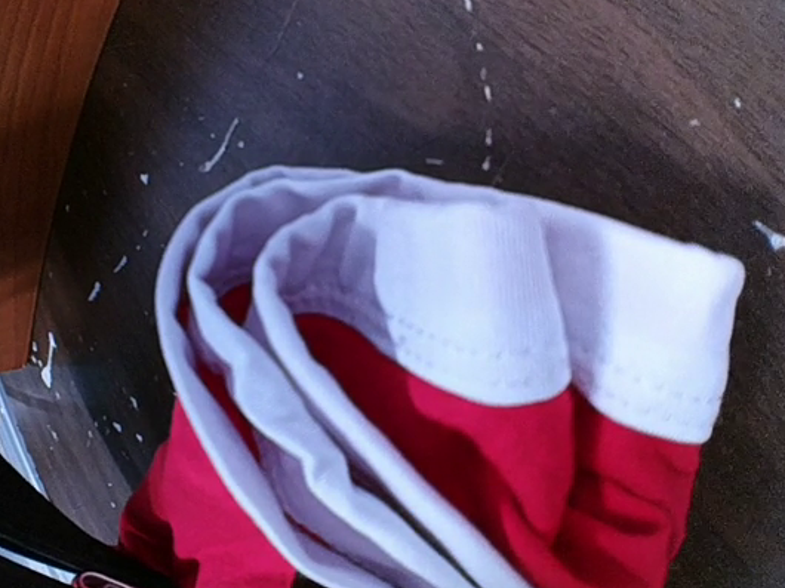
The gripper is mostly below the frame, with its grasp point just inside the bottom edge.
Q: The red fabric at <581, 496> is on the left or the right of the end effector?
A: right
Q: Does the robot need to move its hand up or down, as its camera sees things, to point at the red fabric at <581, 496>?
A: up
